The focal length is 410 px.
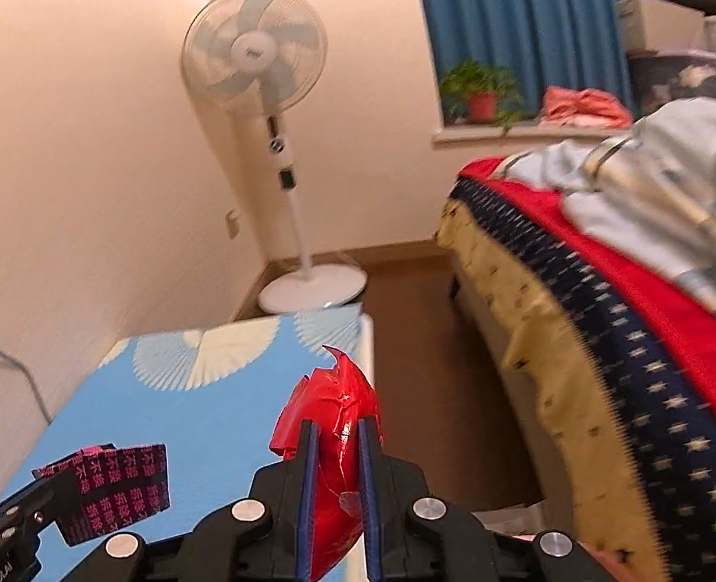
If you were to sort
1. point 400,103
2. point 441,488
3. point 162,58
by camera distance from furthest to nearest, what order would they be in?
point 400,103
point 162,58
point 441,488

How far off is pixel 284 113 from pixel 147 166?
719 millimetres

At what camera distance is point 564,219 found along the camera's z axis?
519 mm

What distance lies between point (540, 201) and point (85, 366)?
0.798m

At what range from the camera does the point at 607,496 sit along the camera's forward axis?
0.299m

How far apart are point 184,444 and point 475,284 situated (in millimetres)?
675

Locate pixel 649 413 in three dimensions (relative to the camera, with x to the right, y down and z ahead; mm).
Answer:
(215, 82, 236)

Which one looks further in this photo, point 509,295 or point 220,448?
point 509,295

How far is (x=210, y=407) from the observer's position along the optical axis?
47.9 centimetres

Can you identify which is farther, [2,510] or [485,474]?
[485,474]

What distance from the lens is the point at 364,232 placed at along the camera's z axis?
163.9cm

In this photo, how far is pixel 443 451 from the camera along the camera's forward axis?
2.581 ft

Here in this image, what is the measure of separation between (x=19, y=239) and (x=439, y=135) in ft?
4.565

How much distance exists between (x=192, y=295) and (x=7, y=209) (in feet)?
2.017

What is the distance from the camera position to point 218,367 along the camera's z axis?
55.9 centimetres

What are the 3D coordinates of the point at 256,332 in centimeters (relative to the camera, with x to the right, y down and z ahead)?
(-15.5, 6.3, 61.8)

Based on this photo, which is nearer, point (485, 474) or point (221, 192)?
point (485, 474)

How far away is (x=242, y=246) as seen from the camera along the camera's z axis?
143.6cm

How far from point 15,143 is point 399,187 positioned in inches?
51.97

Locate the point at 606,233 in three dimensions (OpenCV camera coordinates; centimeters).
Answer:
(29.9, -7.6, 43.1)

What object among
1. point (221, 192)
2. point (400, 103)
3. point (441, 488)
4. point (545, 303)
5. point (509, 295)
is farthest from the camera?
point (400, 103)

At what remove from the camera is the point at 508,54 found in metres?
1.832

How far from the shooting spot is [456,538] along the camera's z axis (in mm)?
65
